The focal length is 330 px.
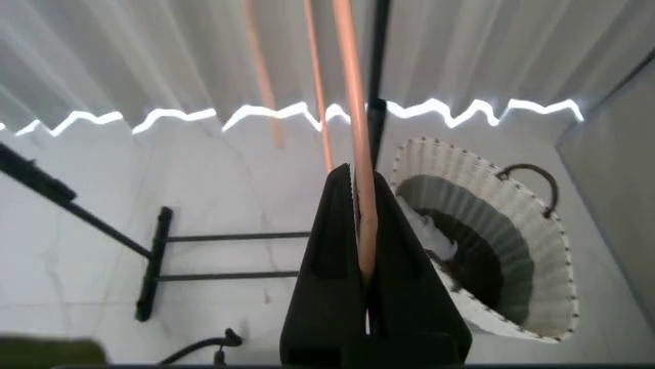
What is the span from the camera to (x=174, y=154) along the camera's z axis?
55.99 inches

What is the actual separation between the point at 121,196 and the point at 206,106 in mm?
515

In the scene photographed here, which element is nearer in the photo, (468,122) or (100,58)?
(100,58)

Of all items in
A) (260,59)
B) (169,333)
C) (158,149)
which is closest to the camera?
(169,333)

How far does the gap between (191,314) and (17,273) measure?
682 millimetres

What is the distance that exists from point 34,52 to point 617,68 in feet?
7.23

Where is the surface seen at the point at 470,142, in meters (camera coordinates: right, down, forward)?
(0.613, -0.177, 1.394)

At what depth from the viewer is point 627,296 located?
1.07m

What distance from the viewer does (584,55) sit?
121.1 centimetres

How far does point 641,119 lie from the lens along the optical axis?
1.06 m

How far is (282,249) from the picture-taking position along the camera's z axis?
1198 millimetres

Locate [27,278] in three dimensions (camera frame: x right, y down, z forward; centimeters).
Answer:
(-107.1, 33.5, 116.9)

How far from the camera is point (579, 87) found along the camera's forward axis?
136.3cm

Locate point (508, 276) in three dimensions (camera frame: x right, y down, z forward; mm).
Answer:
(520, 259, 933)

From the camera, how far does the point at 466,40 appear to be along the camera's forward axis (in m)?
1.17

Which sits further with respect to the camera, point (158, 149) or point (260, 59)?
point (158, 149)

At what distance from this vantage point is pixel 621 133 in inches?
43.85

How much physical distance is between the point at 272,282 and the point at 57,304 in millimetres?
741

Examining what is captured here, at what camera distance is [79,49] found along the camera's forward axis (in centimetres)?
116.5

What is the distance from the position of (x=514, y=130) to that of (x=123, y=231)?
164.4 centimetres

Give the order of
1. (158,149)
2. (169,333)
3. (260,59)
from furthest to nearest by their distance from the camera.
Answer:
(158,149) → (260,59) → (169,333)

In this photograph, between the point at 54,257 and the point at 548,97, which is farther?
the point at 548,97

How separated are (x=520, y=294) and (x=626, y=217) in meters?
0.59
